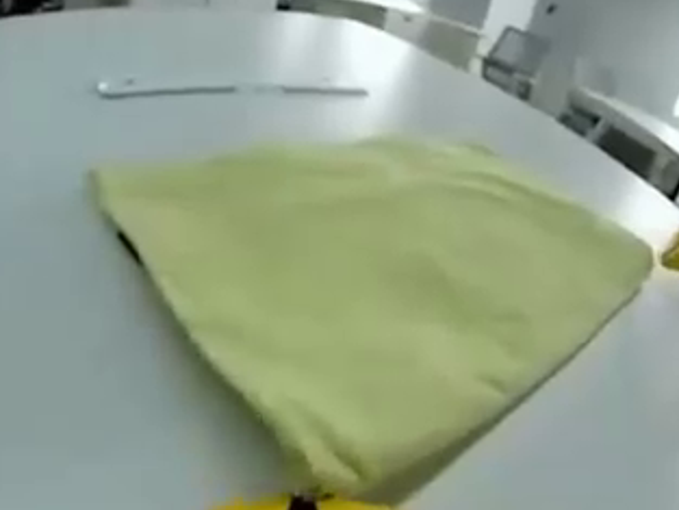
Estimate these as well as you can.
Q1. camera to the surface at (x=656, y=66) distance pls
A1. 3313 mm.

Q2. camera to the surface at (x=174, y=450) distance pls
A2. 133 mm.

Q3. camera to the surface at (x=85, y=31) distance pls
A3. 560 mm.

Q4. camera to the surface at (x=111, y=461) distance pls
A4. 123 mm.

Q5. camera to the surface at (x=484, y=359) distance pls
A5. 199 mm.

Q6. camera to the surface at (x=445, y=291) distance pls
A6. 229 mm.

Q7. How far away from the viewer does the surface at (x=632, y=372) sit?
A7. 229 mm.

